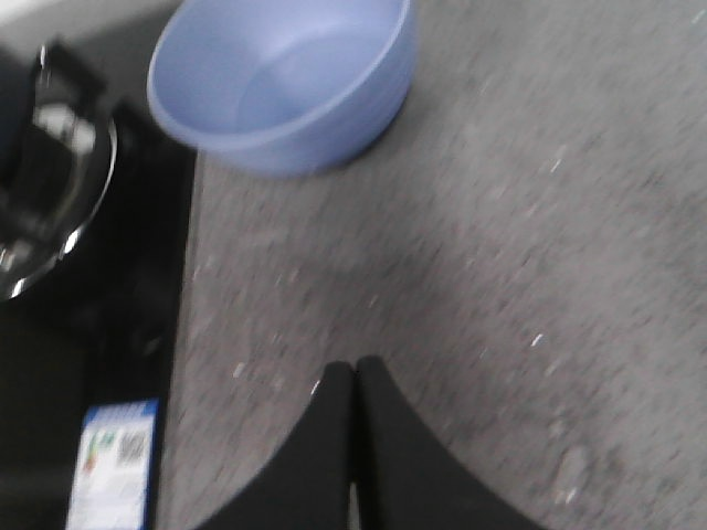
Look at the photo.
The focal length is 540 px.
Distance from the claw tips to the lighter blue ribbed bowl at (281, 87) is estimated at 27.2cm.
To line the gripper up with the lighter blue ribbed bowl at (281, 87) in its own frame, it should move 4.6cm left and 4.8cm up.
